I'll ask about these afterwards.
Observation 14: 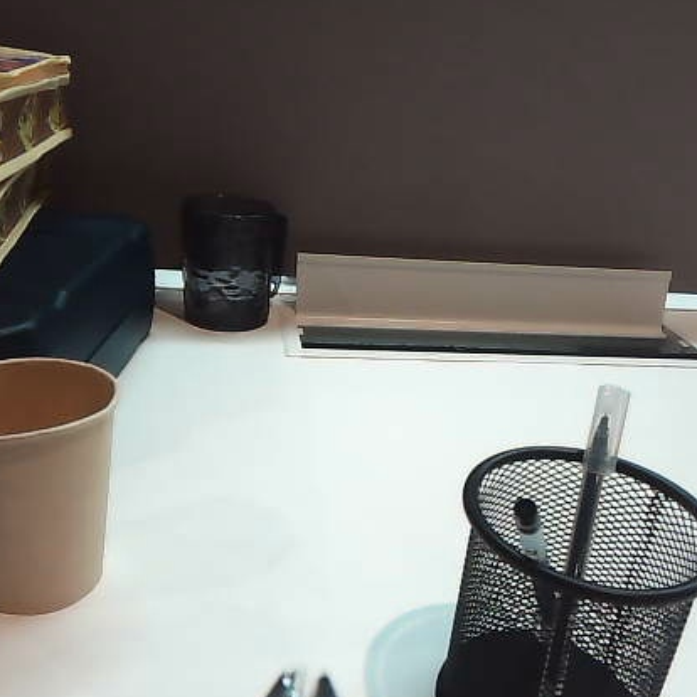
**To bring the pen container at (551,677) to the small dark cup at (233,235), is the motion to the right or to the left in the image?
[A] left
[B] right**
A

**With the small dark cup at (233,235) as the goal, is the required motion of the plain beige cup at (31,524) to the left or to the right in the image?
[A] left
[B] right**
B

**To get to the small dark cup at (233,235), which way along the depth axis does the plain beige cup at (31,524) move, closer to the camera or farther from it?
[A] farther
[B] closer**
A

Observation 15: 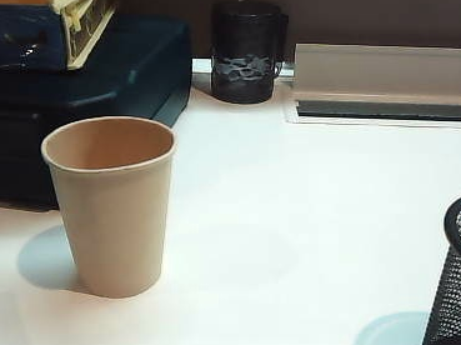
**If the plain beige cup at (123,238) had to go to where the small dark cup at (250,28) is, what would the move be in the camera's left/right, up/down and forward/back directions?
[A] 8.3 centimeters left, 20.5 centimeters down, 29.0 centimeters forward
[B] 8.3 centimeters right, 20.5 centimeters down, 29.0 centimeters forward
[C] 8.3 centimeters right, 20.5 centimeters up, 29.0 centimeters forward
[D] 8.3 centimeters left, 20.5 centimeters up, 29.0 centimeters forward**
C

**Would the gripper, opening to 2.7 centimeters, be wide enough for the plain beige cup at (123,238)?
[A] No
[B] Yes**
A

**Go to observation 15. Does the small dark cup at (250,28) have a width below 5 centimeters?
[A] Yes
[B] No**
B

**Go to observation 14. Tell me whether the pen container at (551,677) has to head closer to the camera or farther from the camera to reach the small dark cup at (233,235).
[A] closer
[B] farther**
B

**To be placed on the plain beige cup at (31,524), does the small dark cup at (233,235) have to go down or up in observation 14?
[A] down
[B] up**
A

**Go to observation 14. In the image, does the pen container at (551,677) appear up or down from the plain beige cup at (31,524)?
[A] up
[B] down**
B

